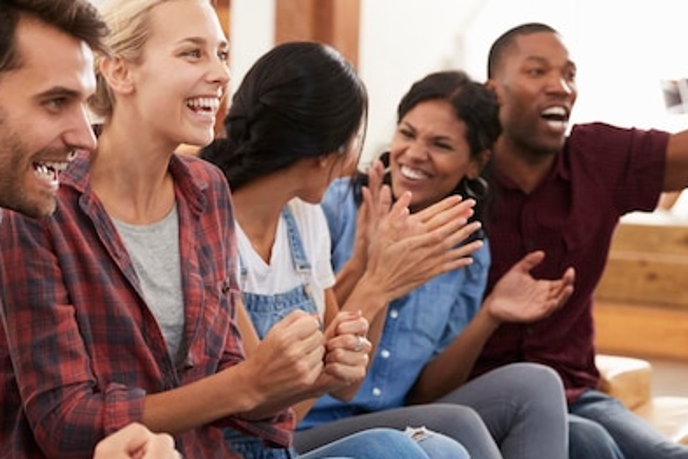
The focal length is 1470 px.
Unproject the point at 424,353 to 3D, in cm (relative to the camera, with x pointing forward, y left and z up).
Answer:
(292, -16, -24)

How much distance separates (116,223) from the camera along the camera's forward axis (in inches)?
84.9

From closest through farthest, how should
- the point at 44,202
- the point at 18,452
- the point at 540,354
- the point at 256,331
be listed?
1. the point at 44,202
2. the point at 18,452
3. the point at 256,331
4. the point at 540,354

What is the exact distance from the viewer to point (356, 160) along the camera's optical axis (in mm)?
2778

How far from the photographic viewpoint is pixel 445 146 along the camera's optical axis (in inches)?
118

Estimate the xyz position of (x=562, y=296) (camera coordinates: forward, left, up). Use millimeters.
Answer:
(2966, -438, -135)

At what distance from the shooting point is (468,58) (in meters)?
8.15

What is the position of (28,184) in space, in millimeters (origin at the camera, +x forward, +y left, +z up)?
(1694, 365, 52)

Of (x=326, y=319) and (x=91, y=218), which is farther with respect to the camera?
(x=326, y=319)

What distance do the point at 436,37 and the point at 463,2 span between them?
35 cm

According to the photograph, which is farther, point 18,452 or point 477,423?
point 477,423

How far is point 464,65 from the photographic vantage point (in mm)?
8074

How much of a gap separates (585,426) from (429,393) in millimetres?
312

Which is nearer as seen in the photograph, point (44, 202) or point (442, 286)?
point (44, 202)

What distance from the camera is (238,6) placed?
765cm

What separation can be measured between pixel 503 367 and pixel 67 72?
1463 mm

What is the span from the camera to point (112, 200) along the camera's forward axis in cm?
218

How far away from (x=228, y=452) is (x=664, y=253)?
18.8ft

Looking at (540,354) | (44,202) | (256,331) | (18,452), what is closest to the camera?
(44,202)

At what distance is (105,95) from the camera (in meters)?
2.25

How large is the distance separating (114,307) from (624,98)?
28.5 ft

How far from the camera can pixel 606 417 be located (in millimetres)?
3086

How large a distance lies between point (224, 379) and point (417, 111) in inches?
44.1
